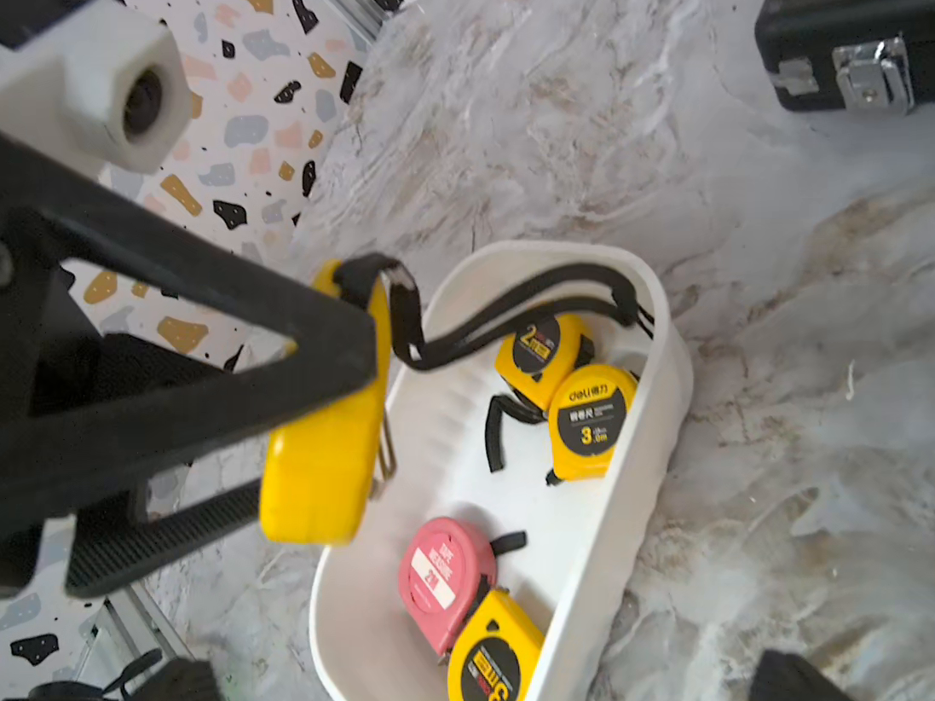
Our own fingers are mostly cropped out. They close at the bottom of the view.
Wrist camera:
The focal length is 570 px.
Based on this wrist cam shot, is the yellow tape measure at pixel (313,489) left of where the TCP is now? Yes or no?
yes
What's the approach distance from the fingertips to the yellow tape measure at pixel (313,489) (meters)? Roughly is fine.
0.03 m
